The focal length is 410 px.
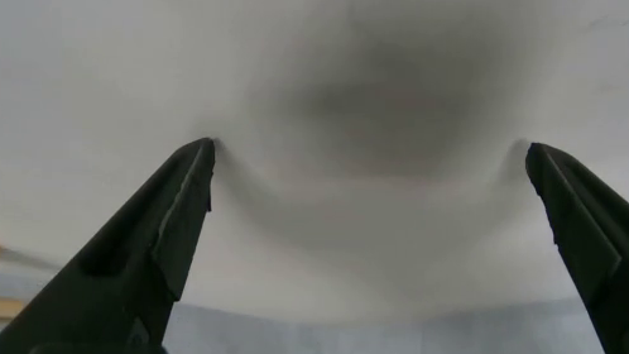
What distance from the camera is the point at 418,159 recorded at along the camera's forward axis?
0.654 ft

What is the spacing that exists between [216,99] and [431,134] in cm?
9.3

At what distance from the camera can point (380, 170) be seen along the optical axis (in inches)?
8.22

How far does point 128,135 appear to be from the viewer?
0.188 metres

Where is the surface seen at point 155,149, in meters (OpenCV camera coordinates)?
(-0.075, -0.013, 0.202)

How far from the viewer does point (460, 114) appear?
0.547ft

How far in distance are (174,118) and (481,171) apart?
14.7cm

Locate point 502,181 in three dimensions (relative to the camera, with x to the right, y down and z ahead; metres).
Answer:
(0.094, 0.002, 0.202)

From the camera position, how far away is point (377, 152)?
196 mm

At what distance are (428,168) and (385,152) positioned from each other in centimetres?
2.6

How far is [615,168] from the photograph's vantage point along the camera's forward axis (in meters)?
0.190

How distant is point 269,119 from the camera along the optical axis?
0.180 metres

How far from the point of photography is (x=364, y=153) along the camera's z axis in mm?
198

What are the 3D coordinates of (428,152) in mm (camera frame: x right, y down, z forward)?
(54, -12, 193)

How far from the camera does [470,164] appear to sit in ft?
0.651
